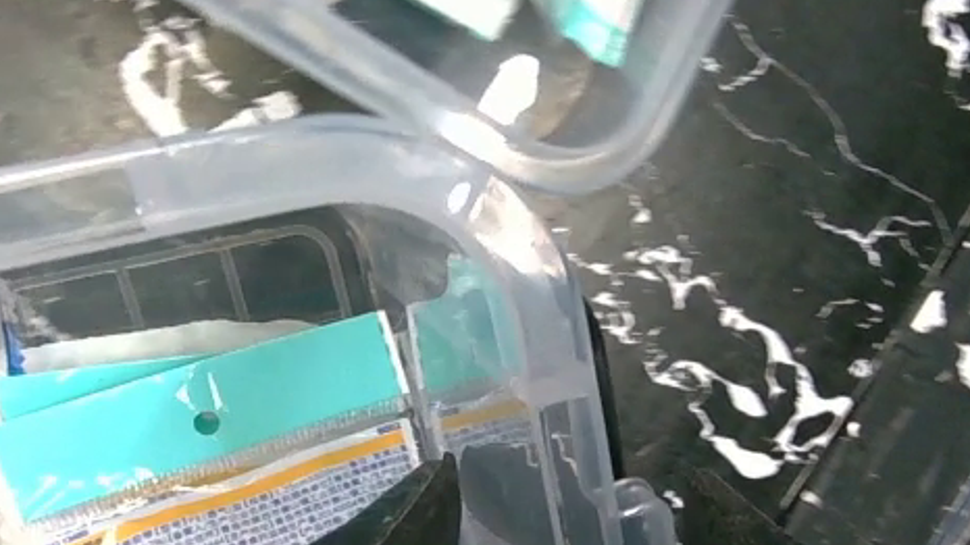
Q1. gripper aperture needed for the teal-labelled pack @ (169, 423)? Reply in plain English.
A1. roughly 0.8 inches

